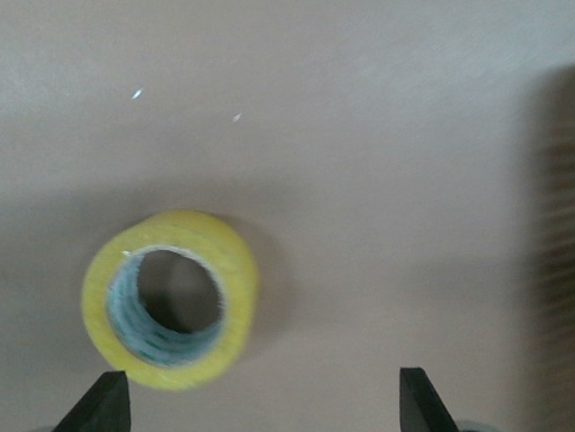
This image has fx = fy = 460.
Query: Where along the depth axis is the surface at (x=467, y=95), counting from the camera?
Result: Close to 29.5 cm.
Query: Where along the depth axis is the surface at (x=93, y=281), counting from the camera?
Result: Close to 29.1 cm.
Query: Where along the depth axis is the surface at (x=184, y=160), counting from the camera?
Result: Close to 31.3 cm.
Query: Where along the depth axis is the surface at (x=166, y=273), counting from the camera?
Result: Close to 33.1 cm.
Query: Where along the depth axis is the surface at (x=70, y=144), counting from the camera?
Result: Close to 31.3 cm.
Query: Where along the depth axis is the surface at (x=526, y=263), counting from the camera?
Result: Close to 31.0 cm.
